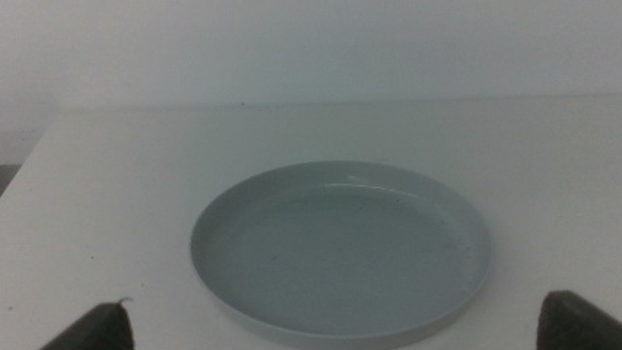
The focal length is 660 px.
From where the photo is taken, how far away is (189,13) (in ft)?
1.913

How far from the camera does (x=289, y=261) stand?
41.1 cm

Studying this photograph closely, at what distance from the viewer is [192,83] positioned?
617 millimetres

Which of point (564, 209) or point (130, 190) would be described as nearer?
point (564, 209)

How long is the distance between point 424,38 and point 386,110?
0.073 meters

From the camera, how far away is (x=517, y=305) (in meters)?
0.376

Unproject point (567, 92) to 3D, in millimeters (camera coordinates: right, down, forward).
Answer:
(249, -80, 644)

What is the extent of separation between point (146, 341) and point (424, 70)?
381mm

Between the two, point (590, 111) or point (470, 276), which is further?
point (590, 111)

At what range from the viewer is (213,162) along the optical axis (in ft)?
1.748

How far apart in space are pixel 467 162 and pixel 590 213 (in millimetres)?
103

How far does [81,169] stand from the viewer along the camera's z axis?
528 mm

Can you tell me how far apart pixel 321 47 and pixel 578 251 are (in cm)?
29.6

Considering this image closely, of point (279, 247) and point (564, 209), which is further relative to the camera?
point (564, 209)

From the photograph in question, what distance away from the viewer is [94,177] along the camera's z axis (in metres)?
0.515

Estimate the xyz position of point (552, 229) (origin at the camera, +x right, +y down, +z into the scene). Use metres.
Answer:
(0.161, 0.037, 0.442)

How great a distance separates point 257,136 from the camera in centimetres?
57.4

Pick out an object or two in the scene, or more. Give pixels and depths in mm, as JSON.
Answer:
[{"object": "grey-blue bowl", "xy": [342, 253], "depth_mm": 417}]
